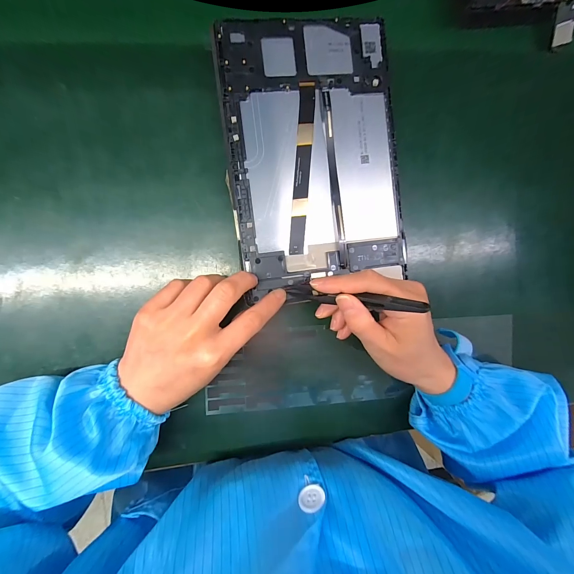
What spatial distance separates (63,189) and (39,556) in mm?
271

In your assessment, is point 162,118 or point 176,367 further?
point 162,118

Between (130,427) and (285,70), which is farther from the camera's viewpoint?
(285,70)

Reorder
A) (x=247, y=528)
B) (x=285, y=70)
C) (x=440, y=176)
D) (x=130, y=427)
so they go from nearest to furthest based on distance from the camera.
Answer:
(x=247, y=528) < (x=130, y=427) < (x=285, y=70) < (x=440, y=176)

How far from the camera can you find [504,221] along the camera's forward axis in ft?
1.023

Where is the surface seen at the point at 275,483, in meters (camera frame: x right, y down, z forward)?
(-0.009, 0.150, 0.219)

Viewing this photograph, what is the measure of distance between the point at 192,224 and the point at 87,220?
9.1cm

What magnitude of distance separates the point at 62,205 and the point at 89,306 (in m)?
0.092

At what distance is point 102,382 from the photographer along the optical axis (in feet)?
0.702

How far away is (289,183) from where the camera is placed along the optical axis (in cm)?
25.5

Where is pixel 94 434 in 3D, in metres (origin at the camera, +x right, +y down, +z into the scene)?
(-0.130, 0.100, 0.193)

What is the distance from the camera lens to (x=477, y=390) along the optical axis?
0.247 m

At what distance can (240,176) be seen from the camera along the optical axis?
24.9cm

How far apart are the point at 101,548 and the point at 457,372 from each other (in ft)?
0.964

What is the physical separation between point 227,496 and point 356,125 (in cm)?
32.2

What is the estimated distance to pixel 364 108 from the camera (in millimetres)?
261

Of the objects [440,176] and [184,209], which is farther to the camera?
[440,176]

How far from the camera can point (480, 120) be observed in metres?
0.310

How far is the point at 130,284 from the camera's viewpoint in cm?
26.6

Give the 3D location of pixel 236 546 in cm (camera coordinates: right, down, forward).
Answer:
(-3.2, 16.3, 17.9)

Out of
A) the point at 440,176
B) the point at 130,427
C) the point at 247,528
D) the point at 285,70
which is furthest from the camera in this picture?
the point at 440,176

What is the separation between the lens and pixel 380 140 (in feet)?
0.865

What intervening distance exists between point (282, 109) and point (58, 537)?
1.201 feet
